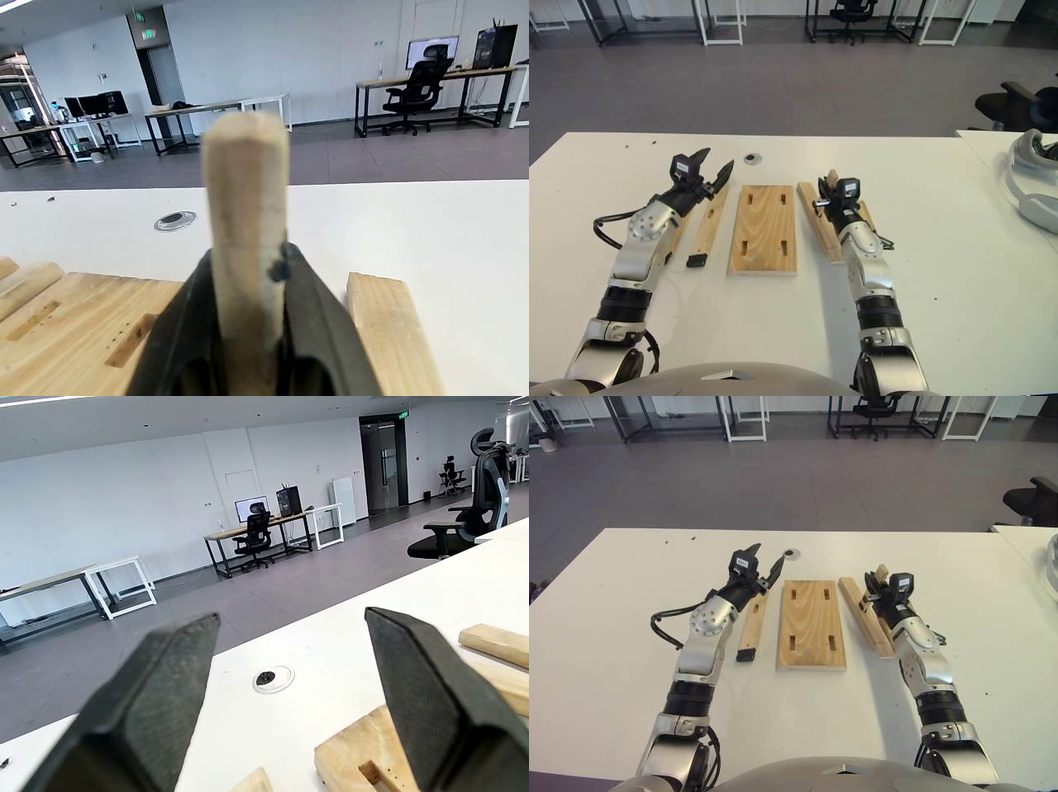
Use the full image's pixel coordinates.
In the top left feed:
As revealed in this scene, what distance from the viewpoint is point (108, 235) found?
33.7cm

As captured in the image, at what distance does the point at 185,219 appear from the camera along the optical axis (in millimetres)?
343

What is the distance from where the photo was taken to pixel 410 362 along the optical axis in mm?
116

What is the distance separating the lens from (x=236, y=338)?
61mm

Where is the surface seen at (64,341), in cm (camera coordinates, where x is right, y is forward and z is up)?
(-11.6, 14.6, -7.4)

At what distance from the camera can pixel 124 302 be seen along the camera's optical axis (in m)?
0.163

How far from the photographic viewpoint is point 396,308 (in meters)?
0.143

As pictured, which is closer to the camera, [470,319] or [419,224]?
[470,319]

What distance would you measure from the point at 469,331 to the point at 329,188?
0.228 m

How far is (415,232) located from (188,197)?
0.314 m

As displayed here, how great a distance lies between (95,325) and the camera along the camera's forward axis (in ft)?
0.500

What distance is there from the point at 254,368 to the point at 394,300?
117 millimetres

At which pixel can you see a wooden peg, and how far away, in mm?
[246,190], 52 mm

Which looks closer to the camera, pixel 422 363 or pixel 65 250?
pixel 422 363

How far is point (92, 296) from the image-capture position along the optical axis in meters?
0.174

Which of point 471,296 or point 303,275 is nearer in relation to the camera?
point 303,275

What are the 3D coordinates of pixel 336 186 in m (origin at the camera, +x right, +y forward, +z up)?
(0.104, 0.353, 0.040)

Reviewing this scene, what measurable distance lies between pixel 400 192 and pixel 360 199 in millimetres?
51
